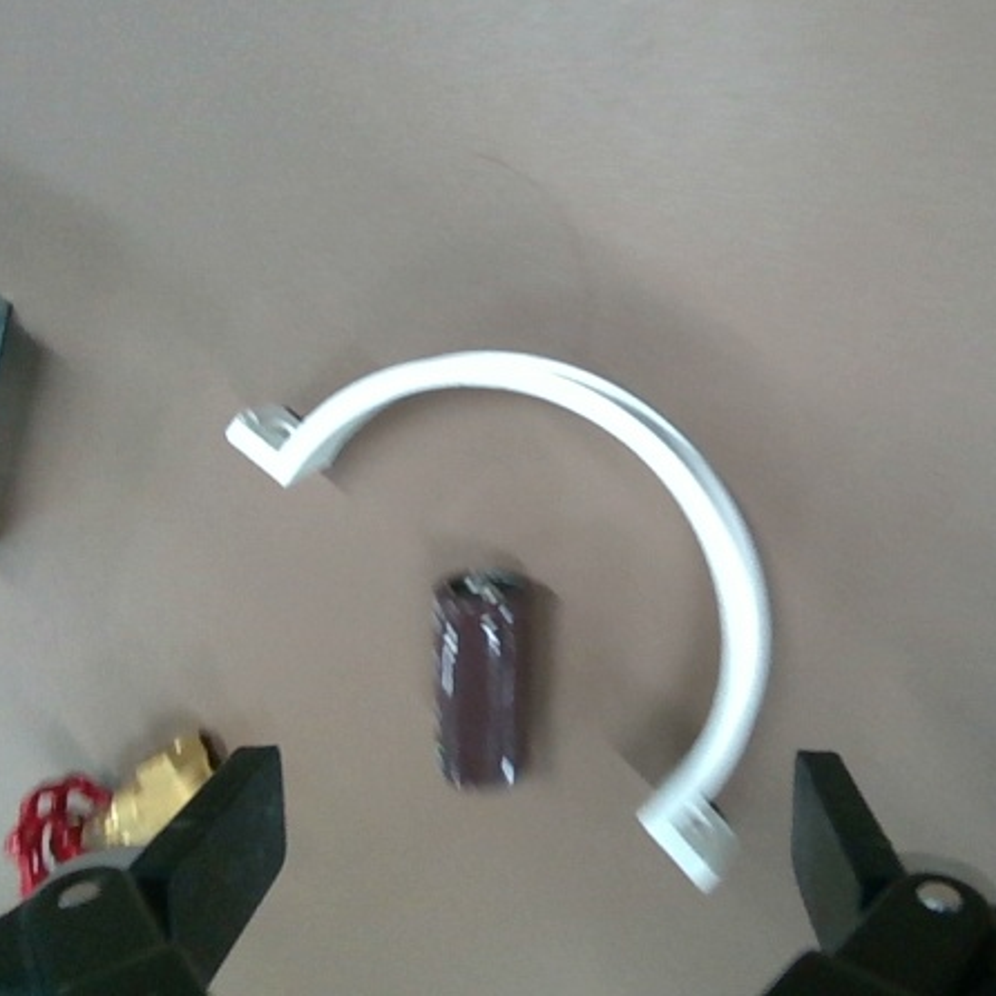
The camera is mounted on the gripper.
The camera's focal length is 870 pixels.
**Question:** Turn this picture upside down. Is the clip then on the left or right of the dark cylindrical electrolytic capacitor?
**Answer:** Left.

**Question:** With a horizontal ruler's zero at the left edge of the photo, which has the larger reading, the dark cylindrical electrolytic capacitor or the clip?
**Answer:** The clip.

